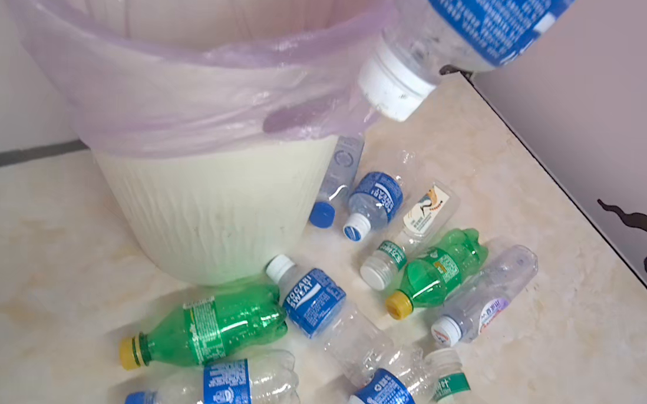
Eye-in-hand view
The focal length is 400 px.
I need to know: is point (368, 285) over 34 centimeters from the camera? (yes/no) Yes
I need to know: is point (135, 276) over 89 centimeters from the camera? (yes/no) No
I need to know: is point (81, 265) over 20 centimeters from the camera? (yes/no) Yes
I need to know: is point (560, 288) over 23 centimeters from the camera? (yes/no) Yes
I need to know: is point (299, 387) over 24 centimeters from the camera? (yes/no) Yes
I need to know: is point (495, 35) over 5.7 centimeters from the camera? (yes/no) Yes
